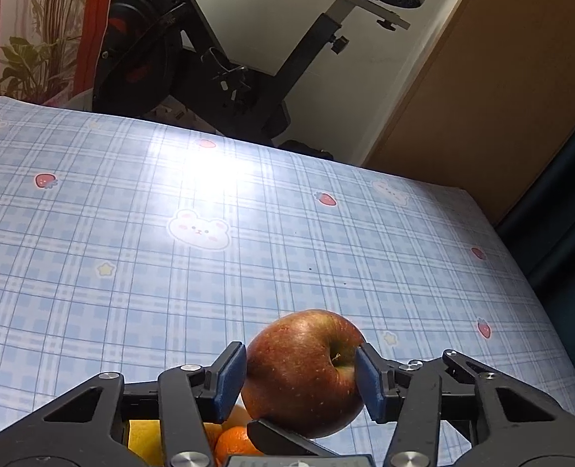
- In terms of distance from the camera, by what margin does the spot at pixel (x=565, y=136) exceed the spot at pixel (x=52, y=357)? Reply in plain English.
- About 12.8 inches further away.
- Give me the range from the camera to the spot at pixel (x=358, y=85). Reply in plain English.
- It's 48.3 inches away.
- Tell me which of the spot at pixel (x=497, y=84) and the spot at pixel (x=146, y=219) sits nearer to the lens. Reply in plain English.
- It's the spot at pixel (x=146, y=219).
